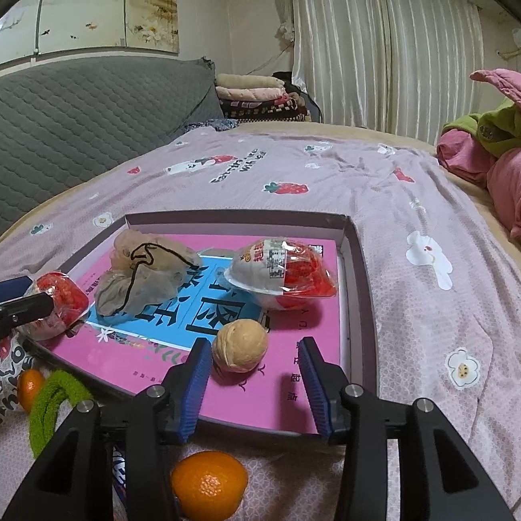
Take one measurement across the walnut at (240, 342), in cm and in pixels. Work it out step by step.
True size: about 3.1 cm
Endpoints: (240, 319), (240, 373)
Size in the image = 373 - 319 = 54 px
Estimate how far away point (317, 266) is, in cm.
15.9
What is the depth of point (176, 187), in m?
0.44
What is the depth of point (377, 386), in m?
0.10
